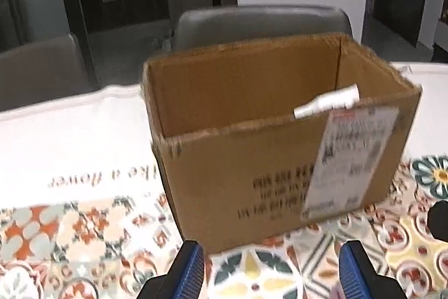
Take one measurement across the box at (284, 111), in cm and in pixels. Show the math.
Actual size ≈ 20.5 cm
Opposite edges: (268, 38), (311, 224)
Size in pixels = √((311 − 268)² + (224 − 38)²) = 191 px
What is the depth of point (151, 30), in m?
2.877
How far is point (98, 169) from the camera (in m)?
0.411
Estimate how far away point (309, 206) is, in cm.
31.6
